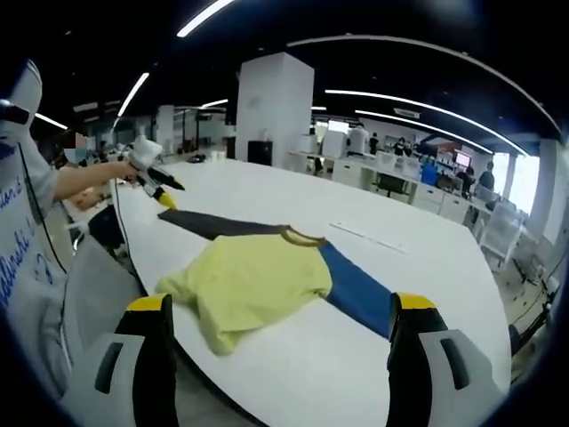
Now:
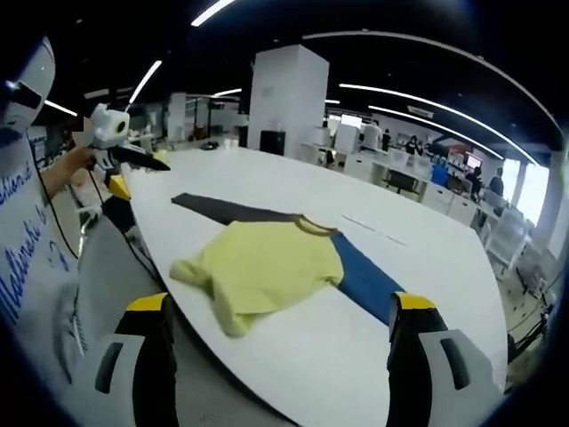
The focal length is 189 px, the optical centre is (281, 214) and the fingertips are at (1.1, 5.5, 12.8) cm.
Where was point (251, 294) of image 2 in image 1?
[236, 311]
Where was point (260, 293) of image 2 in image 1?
[245, 309]
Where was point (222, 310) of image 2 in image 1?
[208, 328]
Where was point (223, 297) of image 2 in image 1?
[208, 315]
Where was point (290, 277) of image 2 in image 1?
[276, 291]
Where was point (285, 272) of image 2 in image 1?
[272, 286]
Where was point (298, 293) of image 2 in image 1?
[285, 307]
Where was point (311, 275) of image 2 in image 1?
[299, 288]
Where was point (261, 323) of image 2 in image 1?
[248, 340]
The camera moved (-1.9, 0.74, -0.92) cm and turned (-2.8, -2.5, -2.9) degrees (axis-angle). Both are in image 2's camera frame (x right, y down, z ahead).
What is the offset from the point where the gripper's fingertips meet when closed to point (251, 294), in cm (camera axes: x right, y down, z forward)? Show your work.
Same point in image 1: (236, 311)
Lens distortion: too large to triangulate
Depth by eye ≈ 30.0 cm
Right of the camera ≈ -5.2 cm
Down from the camera ≈ 13.7 cm
From the fingertips = (right, down, depth) − fingertips = (-5.2, 13.7, 30.0) − (1.1, 5.5, 12.8) = (-6.3, 8.2, 17.2) cm
If I closed now, would that point be between the fingertips? no
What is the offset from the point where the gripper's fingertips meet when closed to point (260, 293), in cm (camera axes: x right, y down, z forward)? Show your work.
Same point in image 1: (245, 309)
Lens distortion: too large to triangulate
Depth by eye ≈ 31.0 cm
Right of the camera ≈ -3.7 cm
Down from the camera ≈ 13.8 cm
From the fingertips = (right, down, depth) − fingertips = (-3.7, 13.8, 31.0) − (1.1, 5.5, 12.8) = (-4.8, 8.3, 18.2) cm
If I closed now, would that point be between the fingertips? no
